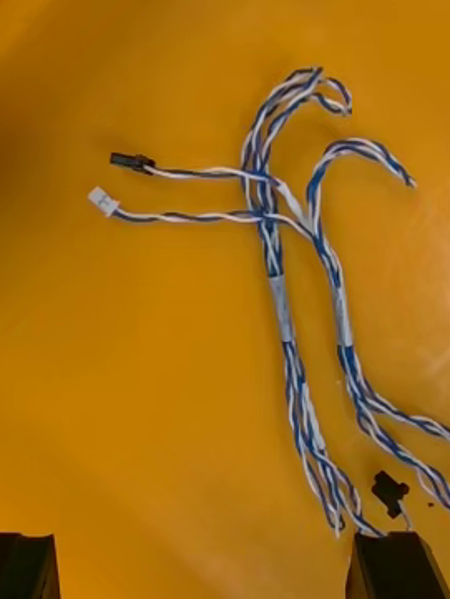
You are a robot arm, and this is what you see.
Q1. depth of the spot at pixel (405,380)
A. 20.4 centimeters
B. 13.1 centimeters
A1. A.

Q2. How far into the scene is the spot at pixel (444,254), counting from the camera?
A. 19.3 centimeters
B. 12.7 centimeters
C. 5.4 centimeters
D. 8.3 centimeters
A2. A.

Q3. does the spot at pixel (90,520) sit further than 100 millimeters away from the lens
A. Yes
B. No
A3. A.

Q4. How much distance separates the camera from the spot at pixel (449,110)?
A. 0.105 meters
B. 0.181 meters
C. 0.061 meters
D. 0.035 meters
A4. B.

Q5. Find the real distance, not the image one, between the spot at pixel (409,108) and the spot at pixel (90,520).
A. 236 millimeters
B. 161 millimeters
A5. B.

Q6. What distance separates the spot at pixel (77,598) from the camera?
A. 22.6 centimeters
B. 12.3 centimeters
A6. A.

